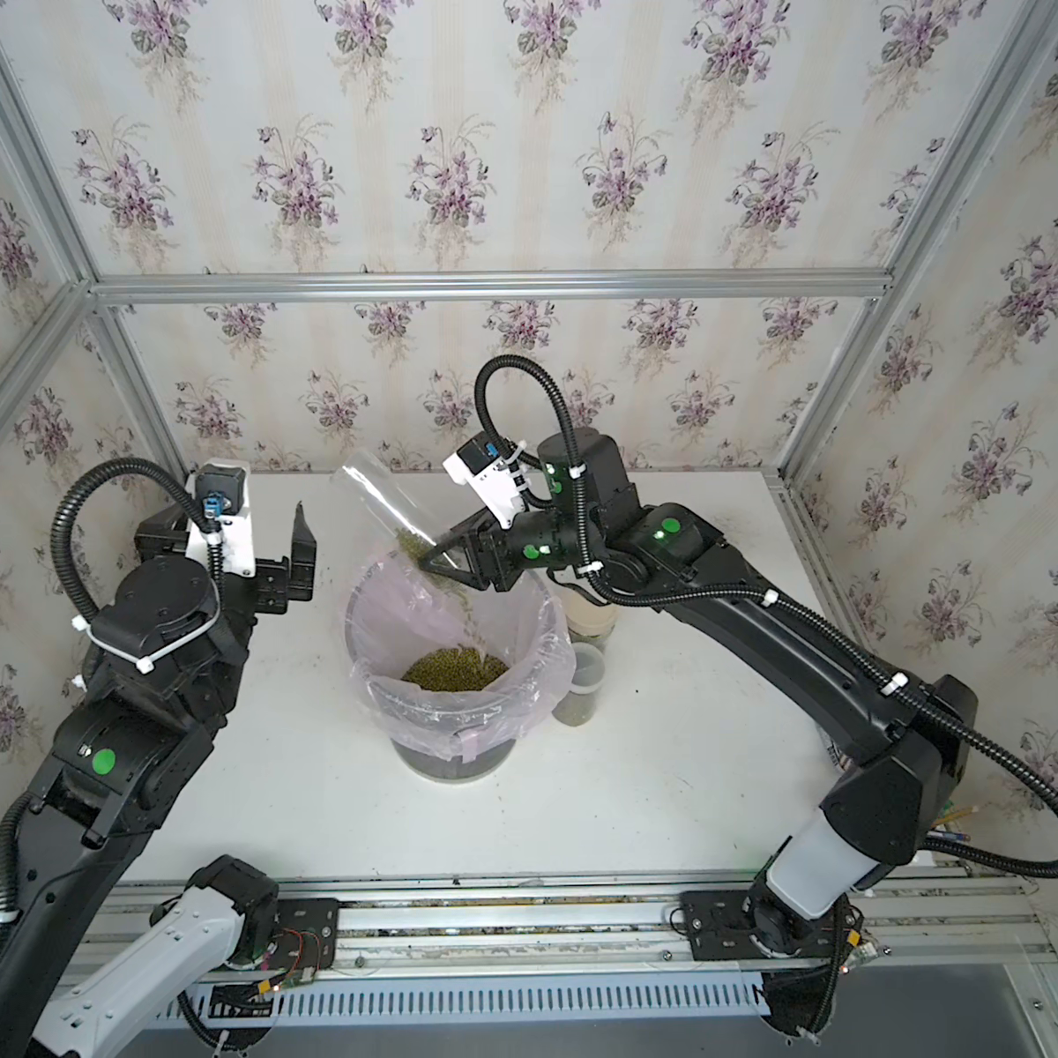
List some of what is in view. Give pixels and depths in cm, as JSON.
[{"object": "mesh bin with plastic bag", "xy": [401, 611], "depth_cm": 82.8}, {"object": "open clear jar", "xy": [589, 660], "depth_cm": 87.8}, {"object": "mung beans in bin", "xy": [459, 668], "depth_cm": 93.0}, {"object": "aluminium base rail", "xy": [594, 951], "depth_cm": 74.0}, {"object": "aluminium frame crossbar", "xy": [717, 281], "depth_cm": 97.1}]
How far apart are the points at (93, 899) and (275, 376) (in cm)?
87.3
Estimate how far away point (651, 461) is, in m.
1.275
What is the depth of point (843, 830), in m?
0.494
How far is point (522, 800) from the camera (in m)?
0.847
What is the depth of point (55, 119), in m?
0.807
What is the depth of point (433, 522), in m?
0.698
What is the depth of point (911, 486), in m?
0.992
